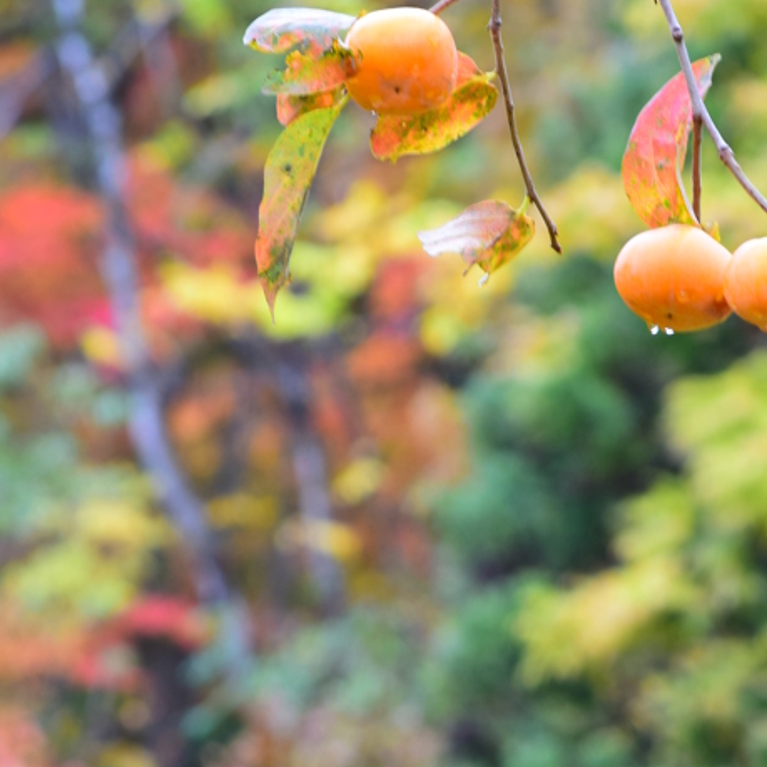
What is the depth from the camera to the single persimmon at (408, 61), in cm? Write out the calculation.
Edge pixels: (348, 48), (456, 48)
True span across the view ≈ 4.9 cm
Apparent span = 456 - 348 = 108 px
Focal length ≈ 5120 px
Distance = focal length · true span / apparent span = 5120 · 4.9 / 108 = 232.3 cm
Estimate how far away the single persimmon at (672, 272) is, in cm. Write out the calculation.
Edge pixels: (613, 278), (726, 278)
True span across the view ≈ 5.2 cm
Apparent span = 726 - 613 = 113 px
Distance = focal length · true span / apparent span = 5120 · 5.2 / 113 = 235.6 cm
